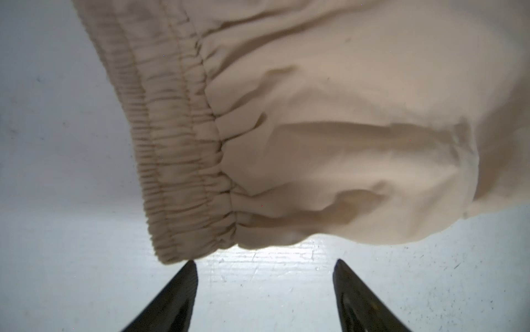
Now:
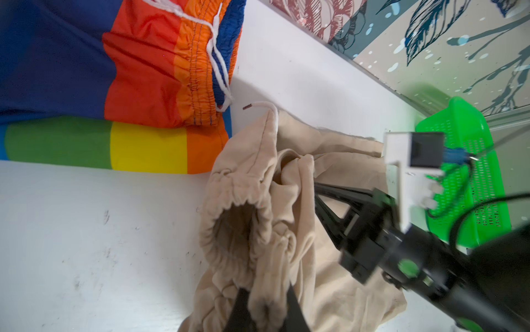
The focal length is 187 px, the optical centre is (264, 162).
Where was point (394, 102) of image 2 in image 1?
out of view
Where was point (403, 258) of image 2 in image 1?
moved
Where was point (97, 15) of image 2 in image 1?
out of view
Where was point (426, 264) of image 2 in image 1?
moved
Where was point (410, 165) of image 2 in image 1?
out of view
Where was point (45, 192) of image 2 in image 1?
out of view
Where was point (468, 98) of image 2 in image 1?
out of view
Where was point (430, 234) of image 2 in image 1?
moved
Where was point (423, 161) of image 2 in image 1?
moved
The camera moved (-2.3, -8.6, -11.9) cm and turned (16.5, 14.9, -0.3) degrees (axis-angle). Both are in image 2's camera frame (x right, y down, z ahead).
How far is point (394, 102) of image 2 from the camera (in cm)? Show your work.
Same point in image 1: out of view, so can't triangulate
Depth ≈ 52.1 cm
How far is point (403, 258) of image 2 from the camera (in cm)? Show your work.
Same point in image 1: it moved, so can't triangulate
Depth ≈ 18.1 cm
